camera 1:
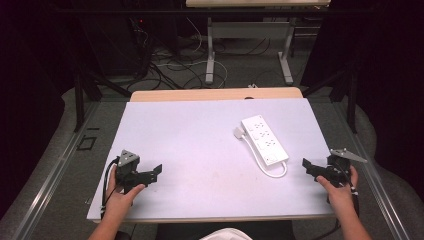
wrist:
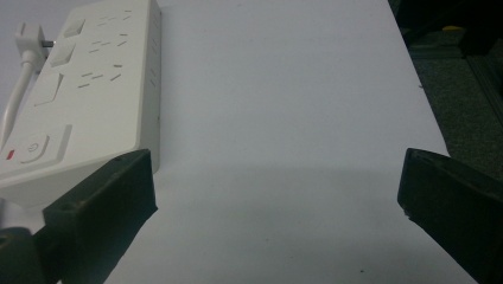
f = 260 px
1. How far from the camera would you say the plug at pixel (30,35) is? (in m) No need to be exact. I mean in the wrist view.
Around 0.22m.
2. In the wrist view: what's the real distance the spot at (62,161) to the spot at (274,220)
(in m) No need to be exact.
Around 0.12m.
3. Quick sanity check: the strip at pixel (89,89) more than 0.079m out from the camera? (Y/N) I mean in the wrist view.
Y.
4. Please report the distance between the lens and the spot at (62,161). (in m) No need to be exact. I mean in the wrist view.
Around 0.14m.
